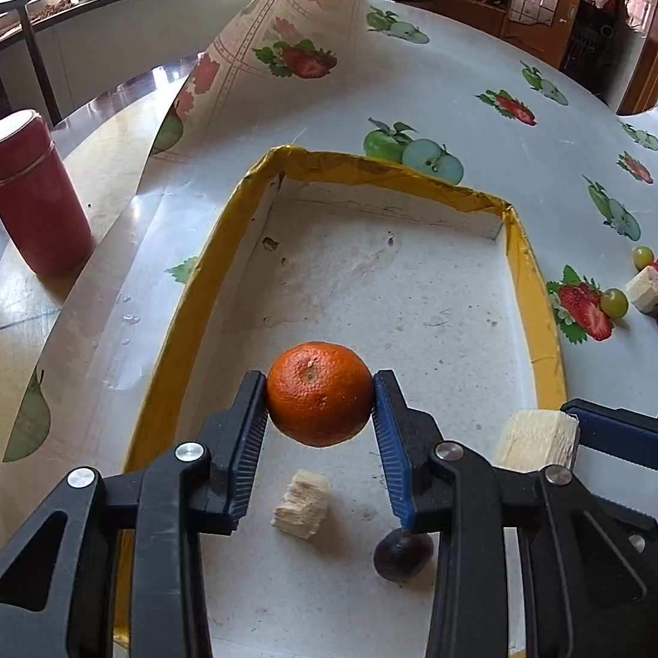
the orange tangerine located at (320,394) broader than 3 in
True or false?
False

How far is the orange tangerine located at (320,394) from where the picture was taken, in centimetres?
I'd say 10.6 cm.

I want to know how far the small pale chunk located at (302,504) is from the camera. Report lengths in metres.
It's about 0.128 m away.

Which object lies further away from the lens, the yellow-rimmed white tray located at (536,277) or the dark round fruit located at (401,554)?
I'd go with the yellow-rimmed white tray.

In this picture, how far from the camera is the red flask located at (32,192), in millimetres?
Looks like 203 mm.

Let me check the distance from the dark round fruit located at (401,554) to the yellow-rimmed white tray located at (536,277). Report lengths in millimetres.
About 174 mm, straight-line.

